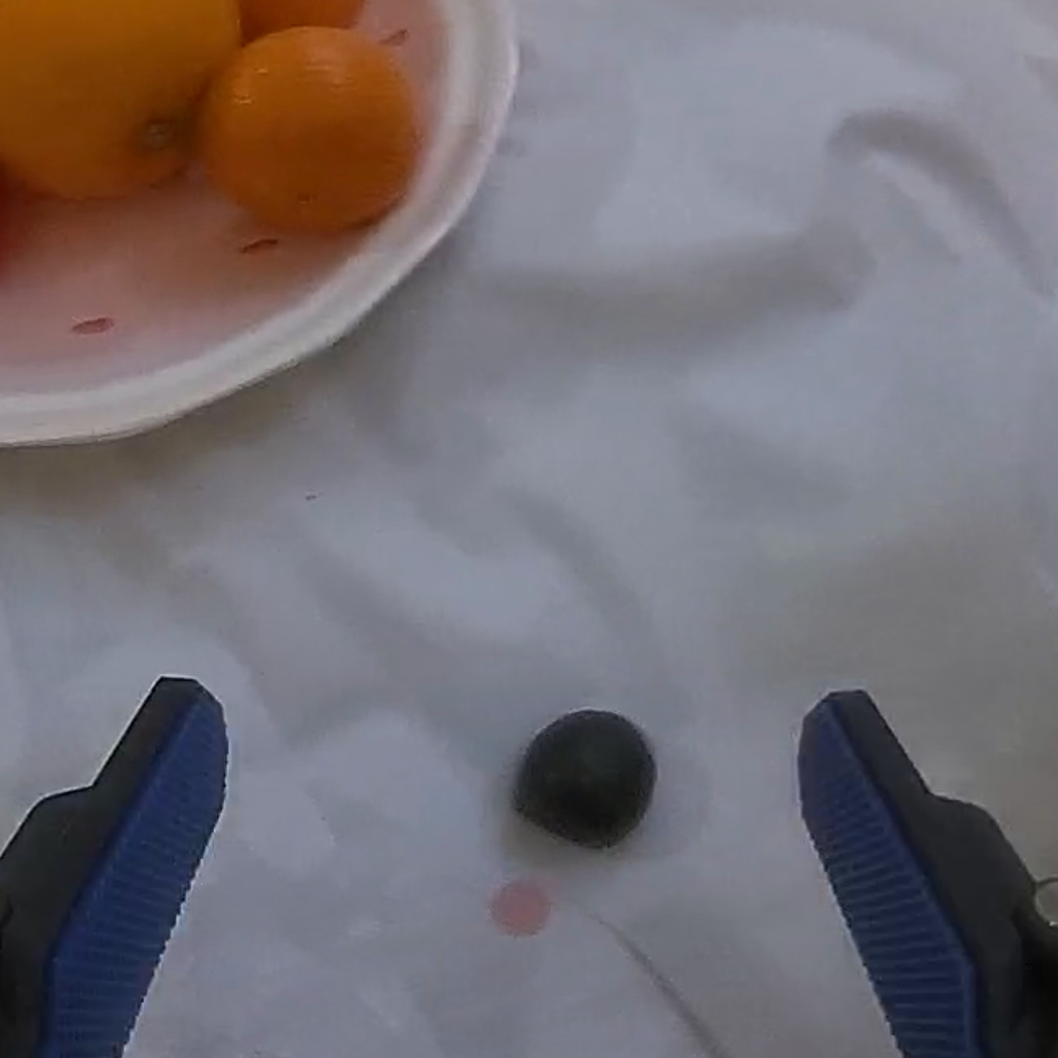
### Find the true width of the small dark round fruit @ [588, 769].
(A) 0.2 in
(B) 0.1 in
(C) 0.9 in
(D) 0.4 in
C

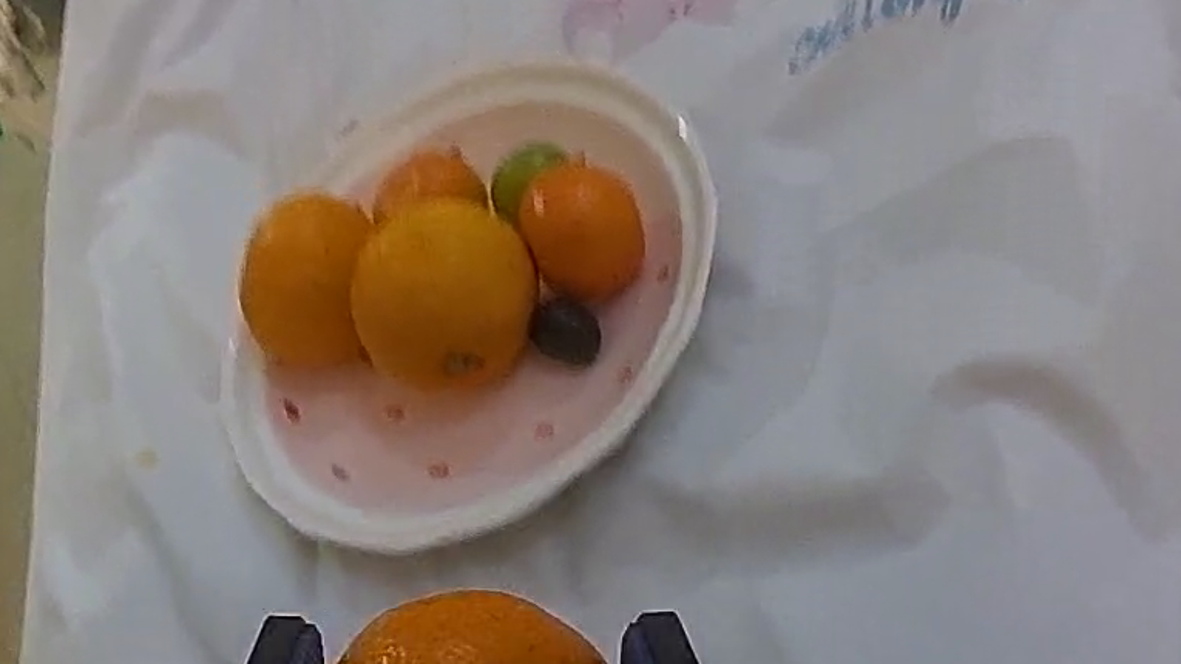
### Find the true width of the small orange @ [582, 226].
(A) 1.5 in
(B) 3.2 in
A

